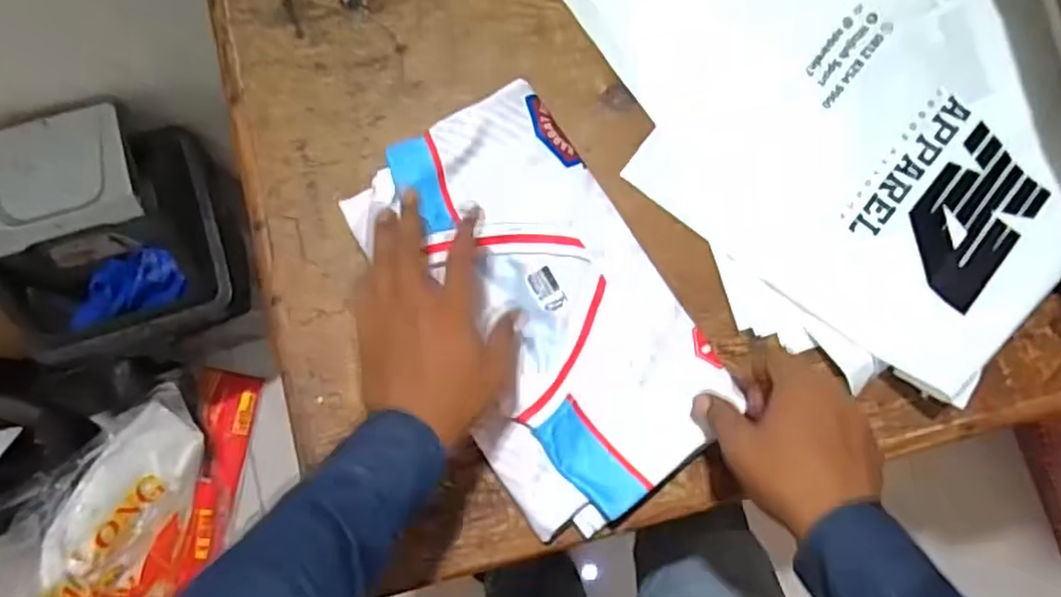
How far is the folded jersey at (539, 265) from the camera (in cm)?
53.2
